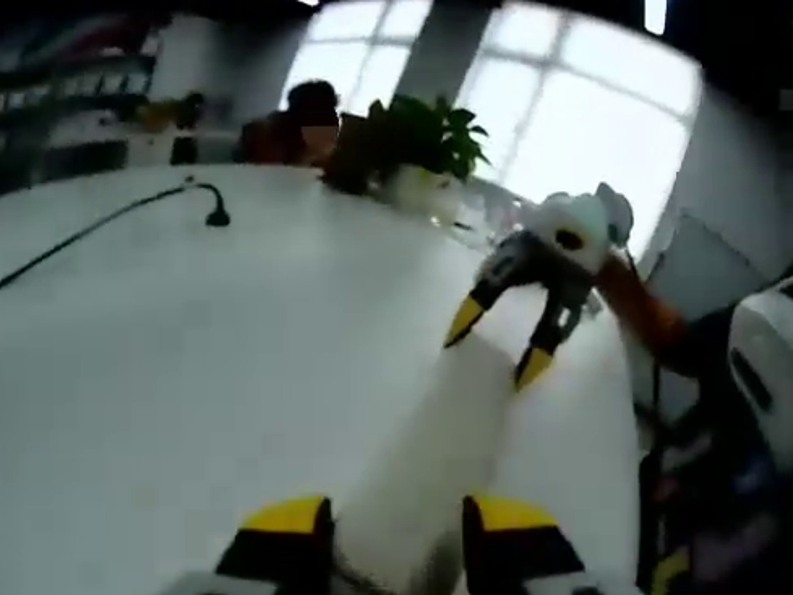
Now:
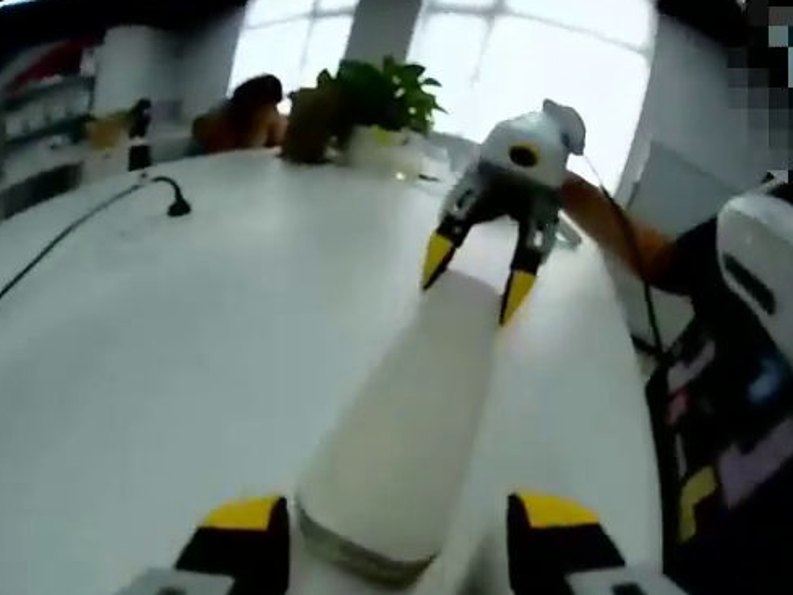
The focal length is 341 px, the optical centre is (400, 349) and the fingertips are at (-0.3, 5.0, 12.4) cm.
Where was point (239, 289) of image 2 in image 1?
[267, 316]
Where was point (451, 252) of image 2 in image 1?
[479, 315]
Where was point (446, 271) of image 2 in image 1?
[470, 333]
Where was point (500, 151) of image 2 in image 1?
[546, 230]
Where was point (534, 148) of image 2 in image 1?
[581, 234]
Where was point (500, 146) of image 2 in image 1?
[547, 226]
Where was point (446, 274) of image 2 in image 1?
[470, 337]
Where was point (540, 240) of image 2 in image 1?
[565, 320]
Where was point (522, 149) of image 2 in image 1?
[570, 234]
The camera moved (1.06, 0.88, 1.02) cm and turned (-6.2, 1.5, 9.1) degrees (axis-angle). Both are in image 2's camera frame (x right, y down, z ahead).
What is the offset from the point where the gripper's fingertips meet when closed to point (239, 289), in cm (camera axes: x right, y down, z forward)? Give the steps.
Match in image 1: (267, 316)
Lens distortion: too large to triangulate
Depth ≈ 25.6 cm
Right of the camera ≈ -13.4 cm
Down from the camera ≈ -5.0 cm
From the fingertips = (right, down, depth) - fingertips = (-13.4, -5.0, 25.6) - (-0.3, 5.0, 12.4) = (-13.1, -10.0, 13.2) cm
Between the fingers? no
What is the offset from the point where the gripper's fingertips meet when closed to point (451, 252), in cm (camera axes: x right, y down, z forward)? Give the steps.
Match in image 1: (479, 315)
Lens distortion: small
Corrected for the turn = (479, 315) rotated by (6.2, -1.5, -9.1) degrees = (462, 266)
Disparity in y = 266 - 252 = 14 px
Pixels from centre = 266 - 349 = -83 px
Depth = (focal length × move down - pixels from centre × move ahead) / disparity = (341 × 0.88 - (-83) × 1.02) / 14 = (300.08 - (-84.66)) / 14 = 384.74 / 14 = 27.5 cm
Right of the camera ≈ 4.3 cm
Down from the camera ≈ -8.2 cm
From the fingertips = (right, down, depth) - fingertips = (4.3, -8.2, 27.5) - (-0.3, 5.0, 12.4) = (4.6, -13.2, 15.1) cm
Between the fingers? no
